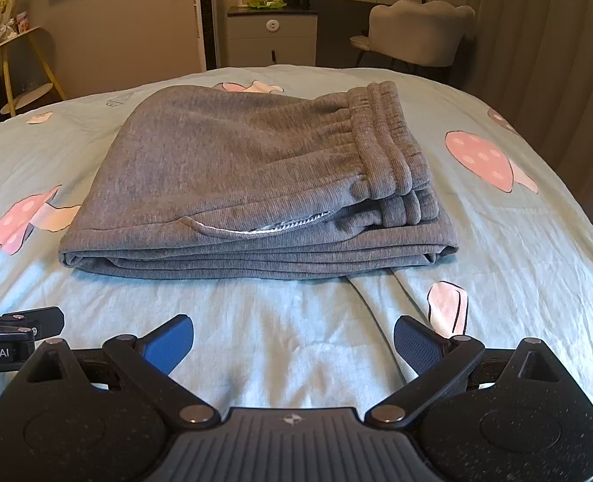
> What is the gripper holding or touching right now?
Nothing; its jaws are open and empty.
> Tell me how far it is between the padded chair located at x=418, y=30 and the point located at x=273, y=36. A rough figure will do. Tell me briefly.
About 25 in apart.
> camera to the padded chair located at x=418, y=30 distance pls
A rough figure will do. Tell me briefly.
42 in, roughly.
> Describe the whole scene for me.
A folded grey garment with a ribbed band lies on a light blue, pink-patterned sheet, with an open black gripper with blue pads in the foreground. Behind it are a chair, a drawer unit and a small stand with yellow legs.
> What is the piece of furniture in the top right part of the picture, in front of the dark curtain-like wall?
It is a light-coloured chair with a rounded, padded-looking back.
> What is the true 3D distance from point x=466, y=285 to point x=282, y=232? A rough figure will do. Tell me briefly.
Roughly 6 in in a straight line.
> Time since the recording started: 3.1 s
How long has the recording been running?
The recording has been running for 3.1 seconds.
